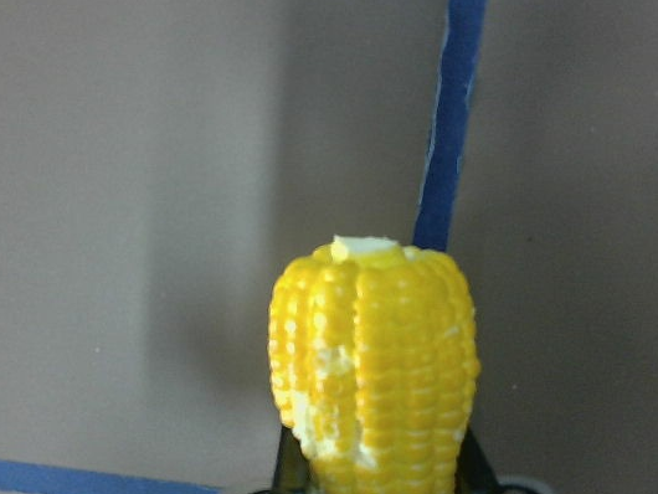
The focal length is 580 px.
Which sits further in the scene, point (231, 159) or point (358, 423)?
point (231, 159)

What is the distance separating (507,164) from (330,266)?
2.62 inches

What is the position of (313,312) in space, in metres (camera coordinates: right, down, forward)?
(-0.003, 0.014, 0.123)

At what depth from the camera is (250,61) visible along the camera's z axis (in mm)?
157

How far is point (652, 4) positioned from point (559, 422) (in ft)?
0.396

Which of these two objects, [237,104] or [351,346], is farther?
[237,104]

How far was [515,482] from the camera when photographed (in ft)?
0.388

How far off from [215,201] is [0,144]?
62mm

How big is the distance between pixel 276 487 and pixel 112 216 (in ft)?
0.289

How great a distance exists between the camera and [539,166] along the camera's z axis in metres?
0.161

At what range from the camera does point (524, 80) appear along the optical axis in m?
0.158

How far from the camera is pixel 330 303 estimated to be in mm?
121

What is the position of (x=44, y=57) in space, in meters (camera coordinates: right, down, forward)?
(-0.078, -0.052, 0.157)

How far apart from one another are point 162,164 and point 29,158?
0.037m

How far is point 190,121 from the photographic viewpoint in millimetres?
159

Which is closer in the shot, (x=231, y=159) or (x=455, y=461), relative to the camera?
(x=455, y=461)

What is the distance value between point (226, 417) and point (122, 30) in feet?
0.372

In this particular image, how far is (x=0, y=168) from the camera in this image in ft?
0.528

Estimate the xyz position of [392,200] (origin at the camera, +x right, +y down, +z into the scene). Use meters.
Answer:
(0.018, -0.013, 0.162)

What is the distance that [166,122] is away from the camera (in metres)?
0.159

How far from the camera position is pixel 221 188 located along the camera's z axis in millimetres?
162
